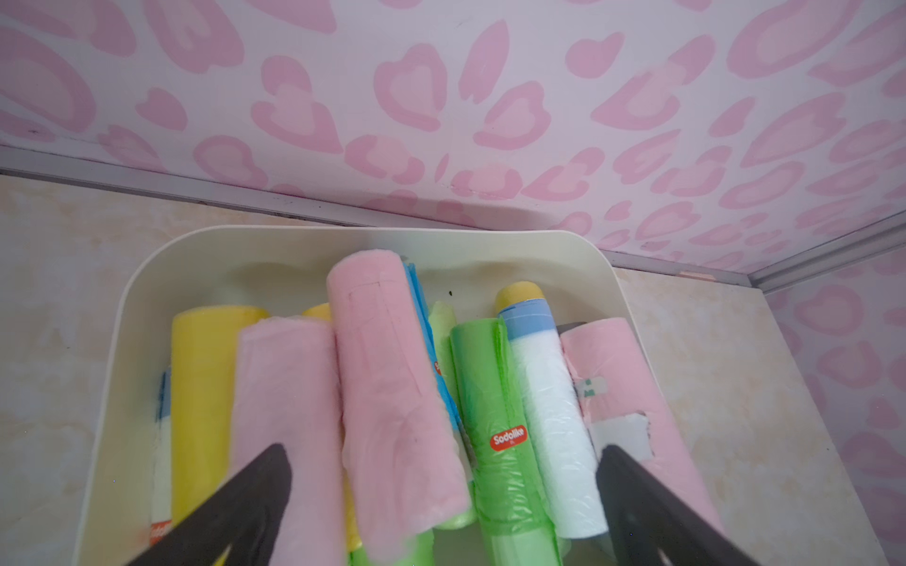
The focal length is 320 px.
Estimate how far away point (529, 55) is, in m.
0.22
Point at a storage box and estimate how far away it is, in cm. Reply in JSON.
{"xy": [262, 266], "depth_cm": 23.6}
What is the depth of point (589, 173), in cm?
32.2
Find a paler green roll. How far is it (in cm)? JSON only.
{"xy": [511, 505], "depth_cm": 18.4}
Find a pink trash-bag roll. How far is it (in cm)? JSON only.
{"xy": [288, 378], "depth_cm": 13.8}
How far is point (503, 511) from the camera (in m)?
0.18
